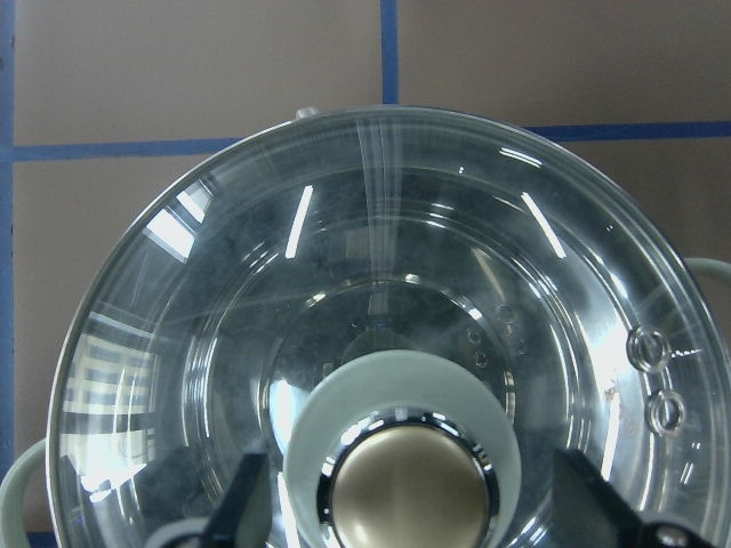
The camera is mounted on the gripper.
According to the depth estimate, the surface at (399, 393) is 0.134m from the camera.
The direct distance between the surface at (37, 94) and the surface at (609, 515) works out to 0.379m.
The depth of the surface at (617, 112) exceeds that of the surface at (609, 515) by 0.214m.
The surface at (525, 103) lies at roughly 0.328m from the camera.
